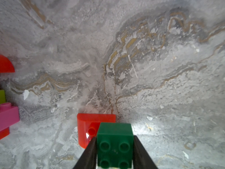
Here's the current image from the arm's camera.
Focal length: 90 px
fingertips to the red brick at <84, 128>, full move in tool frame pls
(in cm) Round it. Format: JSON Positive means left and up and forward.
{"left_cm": 3, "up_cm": 0, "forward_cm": 1}
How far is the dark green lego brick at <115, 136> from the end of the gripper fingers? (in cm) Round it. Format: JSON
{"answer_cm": 2}
